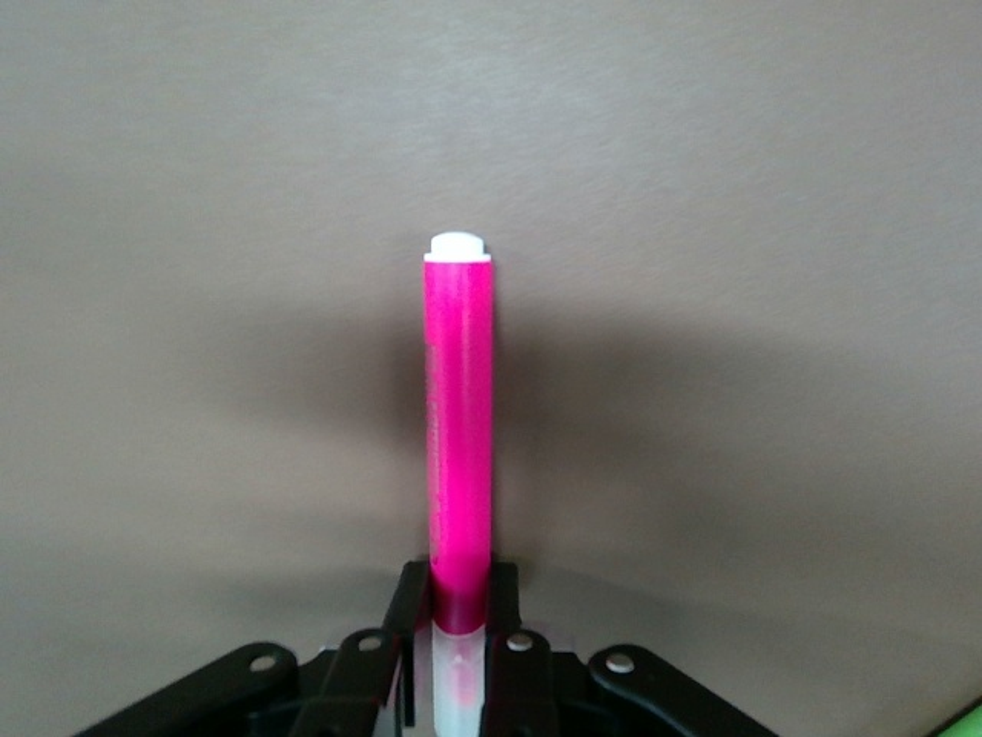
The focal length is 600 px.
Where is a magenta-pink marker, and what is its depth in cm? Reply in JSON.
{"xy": [458, 269], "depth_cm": 12.4}
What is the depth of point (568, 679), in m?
0.11
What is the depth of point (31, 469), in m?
0.15
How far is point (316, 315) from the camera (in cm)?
14.3
